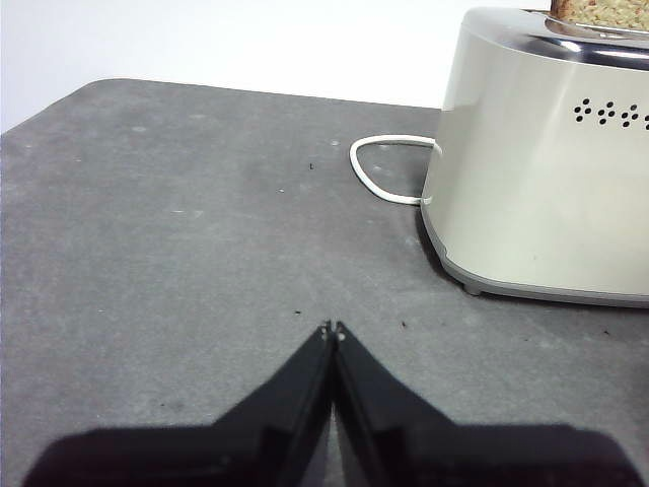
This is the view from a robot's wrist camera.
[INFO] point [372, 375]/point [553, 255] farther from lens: point [553, 255]
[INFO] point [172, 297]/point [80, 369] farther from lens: point [172, 297]
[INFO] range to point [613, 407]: 0.274 m
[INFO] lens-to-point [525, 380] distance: 0.285 m
